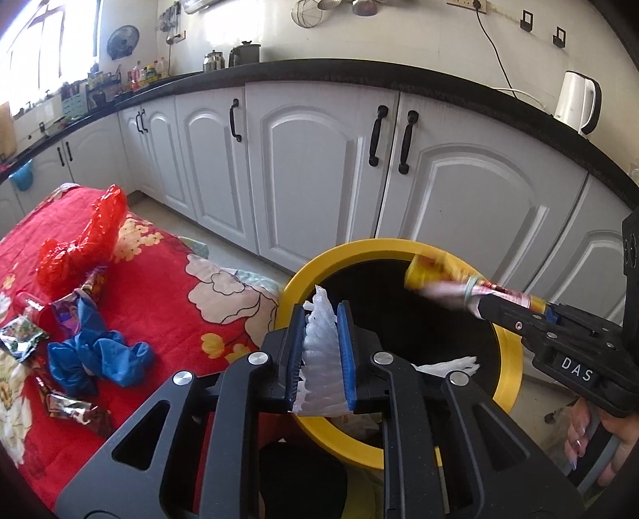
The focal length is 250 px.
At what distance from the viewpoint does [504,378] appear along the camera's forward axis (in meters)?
0.174

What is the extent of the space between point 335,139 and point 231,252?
0.707 meters

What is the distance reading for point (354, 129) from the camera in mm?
452

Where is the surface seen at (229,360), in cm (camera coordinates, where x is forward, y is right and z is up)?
(14.4, -6.0, -7.1)

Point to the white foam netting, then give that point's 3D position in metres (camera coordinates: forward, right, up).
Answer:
(322, 359), at (0.105, 0.001, -0.048)

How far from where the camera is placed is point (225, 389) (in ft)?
0.203

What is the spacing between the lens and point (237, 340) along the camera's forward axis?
0.156m

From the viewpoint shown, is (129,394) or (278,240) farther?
(278,240)

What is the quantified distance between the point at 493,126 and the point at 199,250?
1.632 ft

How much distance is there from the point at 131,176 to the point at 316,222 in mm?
1475

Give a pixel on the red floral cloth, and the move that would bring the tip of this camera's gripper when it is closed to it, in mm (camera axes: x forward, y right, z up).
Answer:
(160, 288), offset (36, -128, 8)

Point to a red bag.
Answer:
(84, 248)

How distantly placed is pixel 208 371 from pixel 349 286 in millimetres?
220

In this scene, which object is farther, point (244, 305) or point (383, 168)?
point (383, 168)

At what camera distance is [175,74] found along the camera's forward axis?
48.88 inches

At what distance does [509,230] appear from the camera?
0.380 metres

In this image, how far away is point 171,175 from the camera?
95.8 cm

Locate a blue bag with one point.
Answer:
(100,359)

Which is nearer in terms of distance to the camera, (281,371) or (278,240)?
(281,371)

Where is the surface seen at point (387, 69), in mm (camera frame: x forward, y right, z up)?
(325, 117, 319)

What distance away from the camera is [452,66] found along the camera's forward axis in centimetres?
61.3
